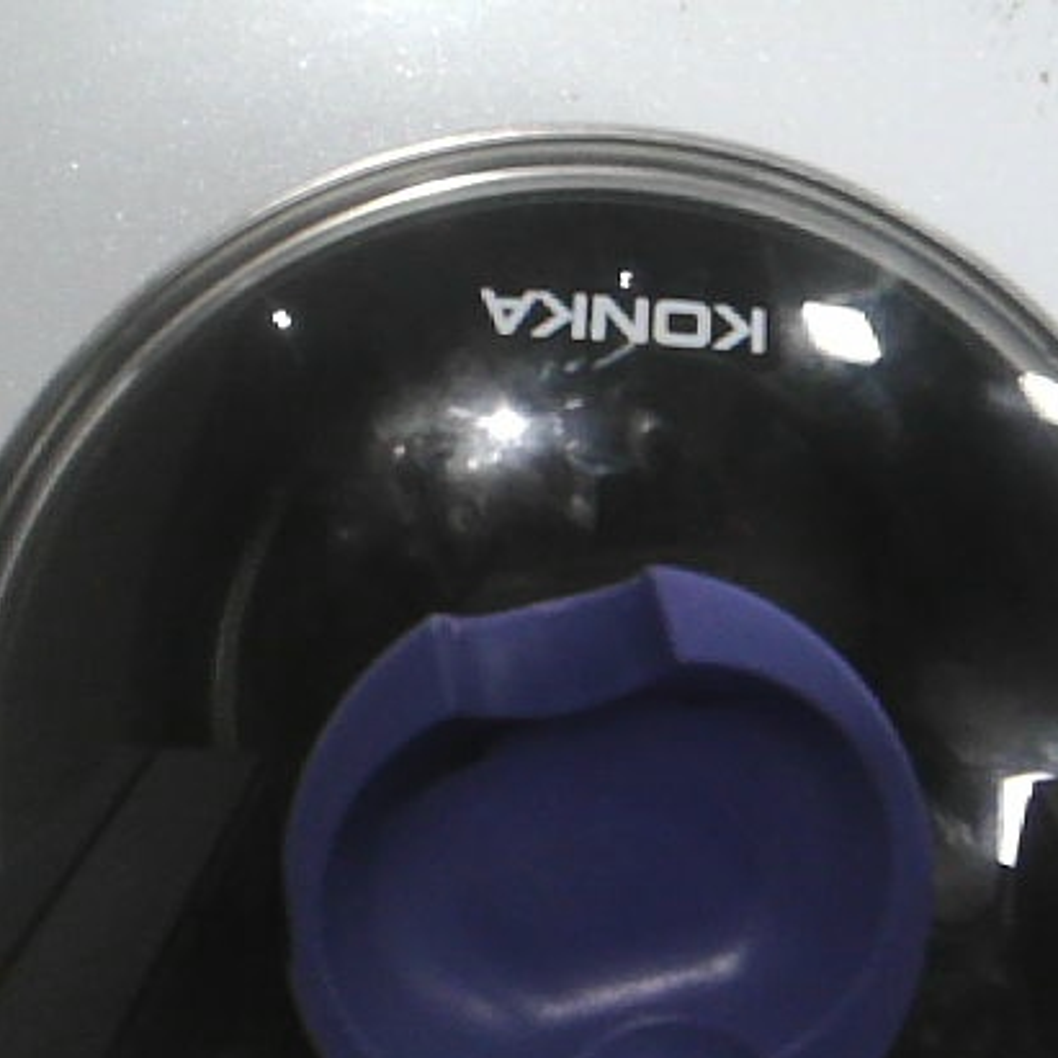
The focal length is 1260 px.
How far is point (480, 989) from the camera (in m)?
0.119
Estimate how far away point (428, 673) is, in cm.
11.5
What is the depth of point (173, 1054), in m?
0.087
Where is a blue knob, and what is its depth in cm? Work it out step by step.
Position in the image: (608, 902)
Edge pixels: (288, 964), (927, 813)
Apparent size = sqrt((927 - 288)^2 + (964 - 813)^2) = 657 px
Physical size: about 6.0 cm
Depth = focal length * physical size / apparent size = 1260 * 6.0 / 657 = 11.5 cm
